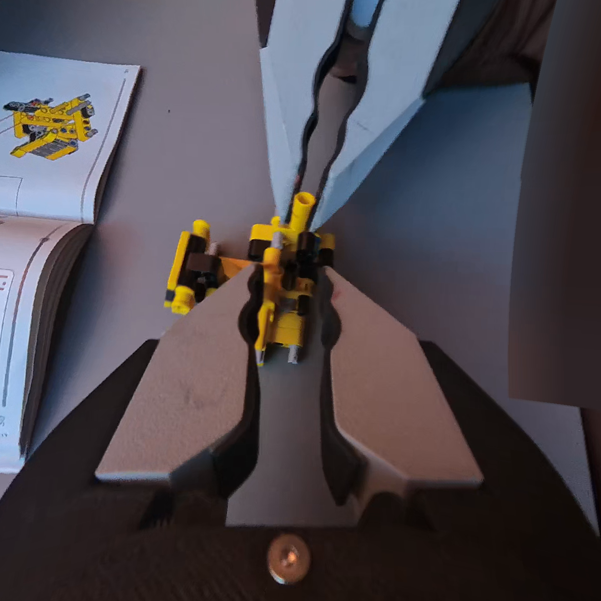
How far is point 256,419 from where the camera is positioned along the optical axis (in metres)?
0.077

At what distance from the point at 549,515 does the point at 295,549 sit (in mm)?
41

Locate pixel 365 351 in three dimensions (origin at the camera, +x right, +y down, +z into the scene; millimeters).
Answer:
(16, 13, 91)

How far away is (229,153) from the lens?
22.1 centimetres

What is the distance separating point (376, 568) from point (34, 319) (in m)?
0.160

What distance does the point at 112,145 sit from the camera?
20.9cm

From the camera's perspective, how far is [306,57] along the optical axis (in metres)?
0.135

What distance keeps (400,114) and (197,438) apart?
13.0 cm

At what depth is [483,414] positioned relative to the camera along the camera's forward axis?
7.6 centimetres

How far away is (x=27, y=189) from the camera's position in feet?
0.621

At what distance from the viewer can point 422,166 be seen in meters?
0.233

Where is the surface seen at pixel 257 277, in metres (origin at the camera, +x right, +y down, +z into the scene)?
(-0.014, -0.007, 0.122)

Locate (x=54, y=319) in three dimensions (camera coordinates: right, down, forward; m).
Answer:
(-0.112, 0.009, 0.165)

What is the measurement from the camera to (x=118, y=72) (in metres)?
0.232

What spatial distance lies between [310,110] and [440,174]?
4.95 inches

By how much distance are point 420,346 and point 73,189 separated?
194mm

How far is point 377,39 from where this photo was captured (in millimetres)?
133

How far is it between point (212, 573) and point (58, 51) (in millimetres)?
311
